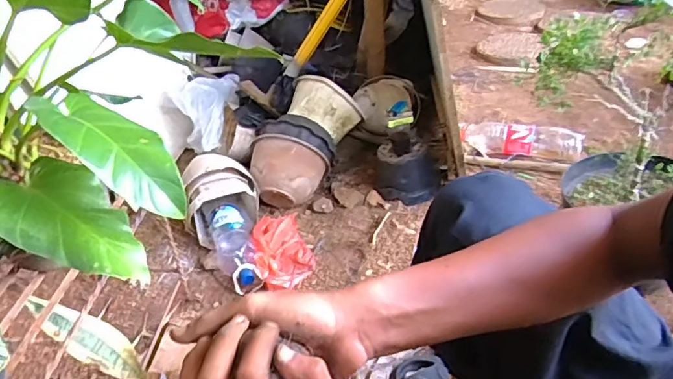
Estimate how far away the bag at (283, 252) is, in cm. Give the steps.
Edges: (286, 214), (286, 289)
True span ≈ 17.3 cm
Span in the image = 289 - 214 = 75 px
Focal length ≈ 500 px
Depth = focal length × true span / span in the image = 500 × 17.3 / 75 = 115.3 cm
